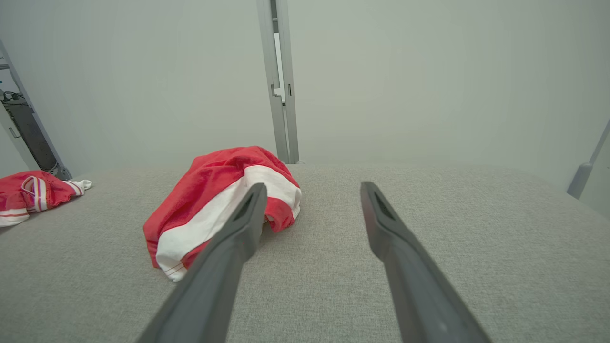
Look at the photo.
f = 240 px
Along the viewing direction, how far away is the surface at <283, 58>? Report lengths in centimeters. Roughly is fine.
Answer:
69 cm
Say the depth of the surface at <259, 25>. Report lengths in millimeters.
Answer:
658 mm
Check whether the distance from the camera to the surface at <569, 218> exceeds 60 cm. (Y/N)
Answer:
N
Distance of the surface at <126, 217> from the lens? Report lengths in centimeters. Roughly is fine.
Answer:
36 cm
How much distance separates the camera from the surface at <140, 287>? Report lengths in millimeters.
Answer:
248 mm
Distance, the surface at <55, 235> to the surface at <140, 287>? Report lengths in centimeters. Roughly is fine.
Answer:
22 cm
